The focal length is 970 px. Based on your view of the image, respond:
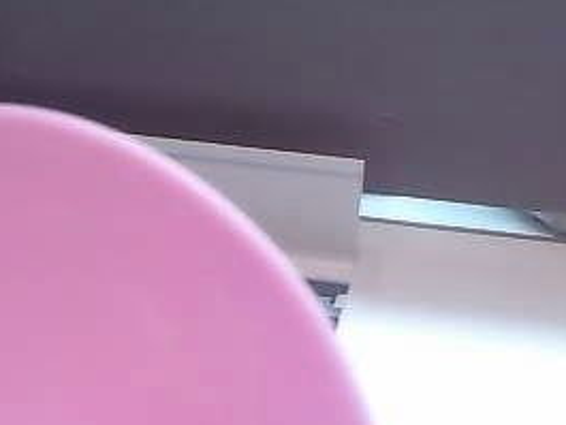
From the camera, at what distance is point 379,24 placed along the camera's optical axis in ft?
1.693

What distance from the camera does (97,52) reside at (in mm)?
556

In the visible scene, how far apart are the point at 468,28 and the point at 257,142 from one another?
13.4 cm

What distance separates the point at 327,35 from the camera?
524 mm

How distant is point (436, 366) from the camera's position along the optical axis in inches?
17.25

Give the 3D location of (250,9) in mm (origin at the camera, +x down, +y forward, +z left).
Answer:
(-107, 527, 17)

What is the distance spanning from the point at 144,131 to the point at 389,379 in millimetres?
228

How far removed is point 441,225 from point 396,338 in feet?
0.446

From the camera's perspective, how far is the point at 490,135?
53.1cm

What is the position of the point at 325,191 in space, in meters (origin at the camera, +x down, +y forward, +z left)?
(-0.011, 0.528, -0.023)

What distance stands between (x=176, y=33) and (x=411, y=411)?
0.252 metres

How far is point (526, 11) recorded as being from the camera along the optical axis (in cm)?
49.7

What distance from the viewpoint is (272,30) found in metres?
0.530

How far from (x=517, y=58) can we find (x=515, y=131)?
40 mm

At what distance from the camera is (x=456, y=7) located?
504mm

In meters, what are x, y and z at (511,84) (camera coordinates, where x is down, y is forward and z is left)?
(-0.067, 0.515, -0.120)

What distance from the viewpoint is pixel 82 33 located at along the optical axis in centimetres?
55.3

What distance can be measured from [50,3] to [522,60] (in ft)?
0.841
